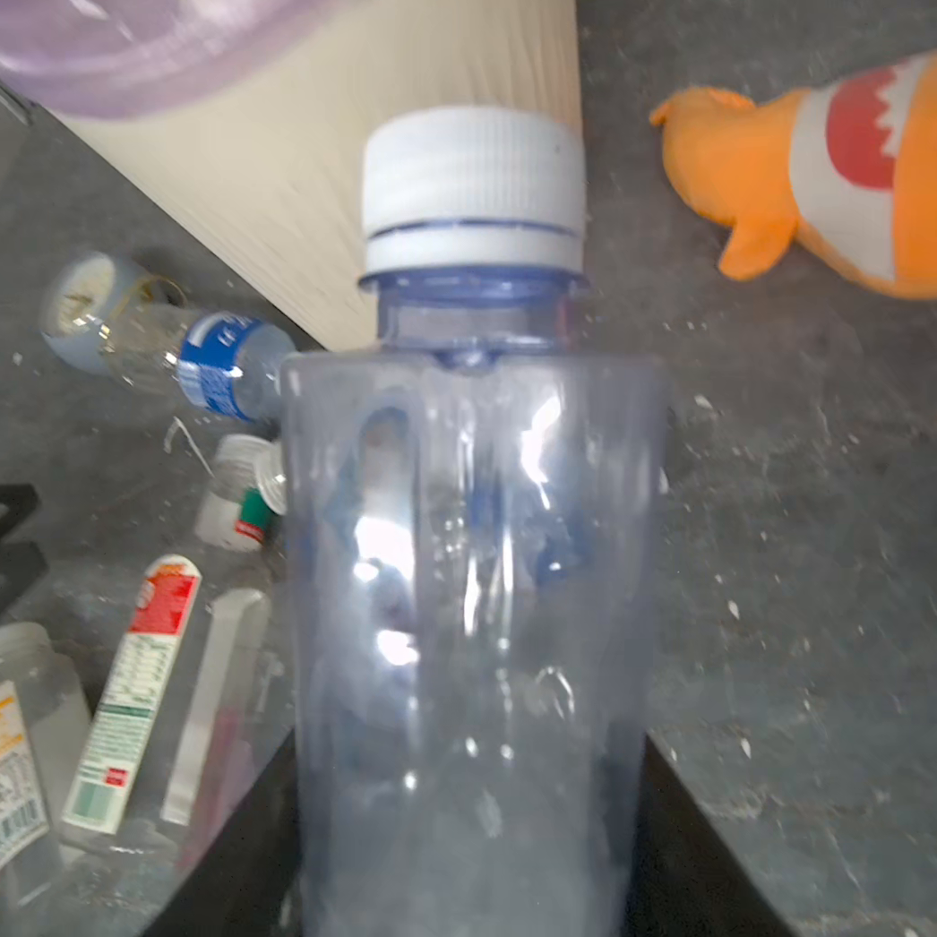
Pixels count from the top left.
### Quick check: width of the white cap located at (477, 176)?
1.8 cm.

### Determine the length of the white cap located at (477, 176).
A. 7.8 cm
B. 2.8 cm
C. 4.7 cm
B. 2.8 cm

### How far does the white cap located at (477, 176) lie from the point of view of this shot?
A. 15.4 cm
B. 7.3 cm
B. 7.3 cm

